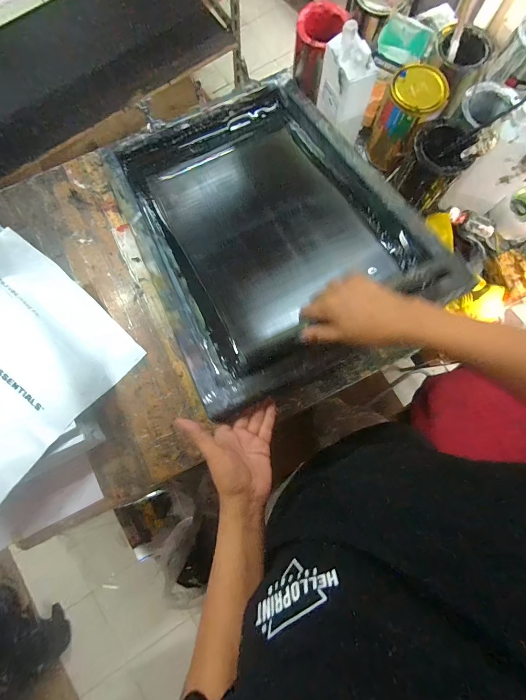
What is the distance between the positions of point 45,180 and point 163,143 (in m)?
0.287

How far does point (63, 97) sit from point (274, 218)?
1348 millimetres

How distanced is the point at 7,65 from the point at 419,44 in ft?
4.750

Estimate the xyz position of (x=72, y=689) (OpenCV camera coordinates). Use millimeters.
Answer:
(-780, 1389, 1294)

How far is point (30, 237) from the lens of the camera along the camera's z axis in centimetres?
70.3

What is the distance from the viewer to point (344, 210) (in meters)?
0.599

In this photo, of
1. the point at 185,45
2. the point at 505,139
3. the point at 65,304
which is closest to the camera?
the point at 505,139

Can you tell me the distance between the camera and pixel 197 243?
611 mm

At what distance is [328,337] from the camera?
1.301 ft

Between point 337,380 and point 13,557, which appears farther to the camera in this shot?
point 13,557

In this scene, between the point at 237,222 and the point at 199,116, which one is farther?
the point at 199,116

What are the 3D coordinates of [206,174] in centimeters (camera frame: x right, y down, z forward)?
(-12.1, -38.1, 68.5)

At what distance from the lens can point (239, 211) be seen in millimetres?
626

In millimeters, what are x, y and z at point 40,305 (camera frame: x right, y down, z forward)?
(-433, -87, 615)

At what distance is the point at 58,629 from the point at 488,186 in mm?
2128

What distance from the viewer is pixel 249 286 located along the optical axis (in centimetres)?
57.2

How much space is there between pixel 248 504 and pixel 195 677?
0.171 metres

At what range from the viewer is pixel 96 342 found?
2.127ft

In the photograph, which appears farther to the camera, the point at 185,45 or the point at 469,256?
the point at 185,45

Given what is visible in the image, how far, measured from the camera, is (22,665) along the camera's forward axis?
1.274 metres

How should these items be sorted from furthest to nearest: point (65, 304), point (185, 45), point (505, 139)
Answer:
1. point (185, 45)
2. point (65, 304)
3. point (505, 139)

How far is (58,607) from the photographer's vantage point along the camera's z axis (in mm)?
1356

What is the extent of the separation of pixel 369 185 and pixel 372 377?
107.1 cm
